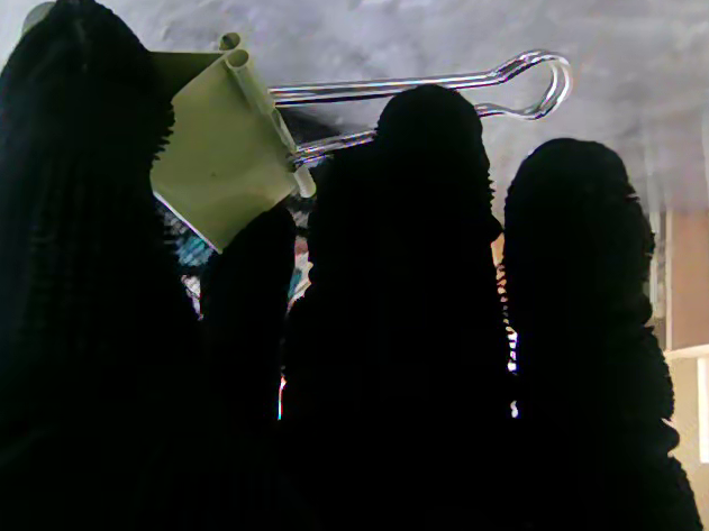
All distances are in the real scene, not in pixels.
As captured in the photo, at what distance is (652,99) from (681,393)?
252mm

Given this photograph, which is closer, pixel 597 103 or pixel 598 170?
pixel 598 170

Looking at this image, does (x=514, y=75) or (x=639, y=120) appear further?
(x=639, y=120)

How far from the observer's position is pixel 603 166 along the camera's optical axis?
10.5cm

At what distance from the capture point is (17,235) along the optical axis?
2.80 inches

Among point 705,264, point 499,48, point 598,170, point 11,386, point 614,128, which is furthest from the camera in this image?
point 705,264

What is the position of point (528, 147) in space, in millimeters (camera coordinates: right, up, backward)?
(86, 59, -305)

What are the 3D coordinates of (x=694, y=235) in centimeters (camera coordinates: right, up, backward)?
(23.9, 2.2, -43.8)

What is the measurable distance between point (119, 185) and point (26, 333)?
2.2cm

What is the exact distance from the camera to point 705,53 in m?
0.195

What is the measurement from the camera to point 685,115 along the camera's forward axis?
25.2 centimetres

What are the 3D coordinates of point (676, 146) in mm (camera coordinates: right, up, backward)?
(154, 57, -294)

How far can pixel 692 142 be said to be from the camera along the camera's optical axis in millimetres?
286

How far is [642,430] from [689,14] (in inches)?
5.09

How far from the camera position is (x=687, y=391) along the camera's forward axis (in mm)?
412

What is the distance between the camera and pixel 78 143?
0.078 meters

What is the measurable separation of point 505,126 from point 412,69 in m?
0.073

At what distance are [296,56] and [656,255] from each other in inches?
13.69

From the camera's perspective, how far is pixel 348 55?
20.1cm

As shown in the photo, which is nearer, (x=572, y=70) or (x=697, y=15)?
(x=697, y=15)

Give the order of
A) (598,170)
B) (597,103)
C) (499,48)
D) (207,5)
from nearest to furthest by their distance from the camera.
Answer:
1. (598,170)
2. (207,5)
3. (499,48)
4. (597,103)

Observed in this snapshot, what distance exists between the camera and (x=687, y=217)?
444 mm

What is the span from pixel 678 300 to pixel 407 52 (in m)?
0.324
